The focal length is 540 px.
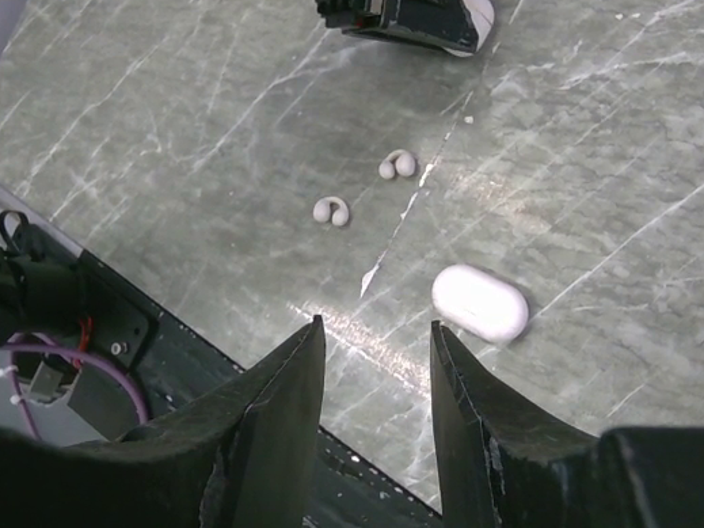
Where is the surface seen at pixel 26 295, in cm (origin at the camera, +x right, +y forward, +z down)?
(-26.2, 44.8, 2.5)

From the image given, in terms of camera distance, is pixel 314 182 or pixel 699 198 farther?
pixel 314 182

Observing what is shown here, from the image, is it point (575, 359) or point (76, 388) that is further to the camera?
point (76, 388)

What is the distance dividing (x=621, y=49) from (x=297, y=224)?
0.269 metres

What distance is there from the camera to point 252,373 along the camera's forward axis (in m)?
0.107

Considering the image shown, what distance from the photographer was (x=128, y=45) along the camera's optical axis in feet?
1.754

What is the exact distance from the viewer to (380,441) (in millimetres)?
388

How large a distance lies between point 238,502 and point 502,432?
0.038 metres

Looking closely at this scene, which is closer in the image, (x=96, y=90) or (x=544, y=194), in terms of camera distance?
(x=544, y=194)

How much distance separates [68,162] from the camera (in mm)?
550

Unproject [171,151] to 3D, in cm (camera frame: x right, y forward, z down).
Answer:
(-16.3, 49.8, -10.2)

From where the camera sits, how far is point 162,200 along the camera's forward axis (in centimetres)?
49.6

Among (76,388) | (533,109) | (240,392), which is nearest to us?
(240,392)

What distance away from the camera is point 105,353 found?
1.612 feet

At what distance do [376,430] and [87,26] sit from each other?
492 mm

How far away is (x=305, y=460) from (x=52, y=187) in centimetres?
53.2

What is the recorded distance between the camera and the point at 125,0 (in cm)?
54.3

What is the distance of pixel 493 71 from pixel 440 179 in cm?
8.8

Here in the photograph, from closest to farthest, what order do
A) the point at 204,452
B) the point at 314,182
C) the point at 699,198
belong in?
the point at 204,452 < the point at 699,198 < the point at 314,182

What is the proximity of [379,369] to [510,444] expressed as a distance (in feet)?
1.092

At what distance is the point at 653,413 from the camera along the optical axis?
1.044 feet

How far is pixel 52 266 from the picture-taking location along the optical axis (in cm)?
48.9

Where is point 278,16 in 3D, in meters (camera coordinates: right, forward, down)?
(-0.063, 0.467, -0.213)
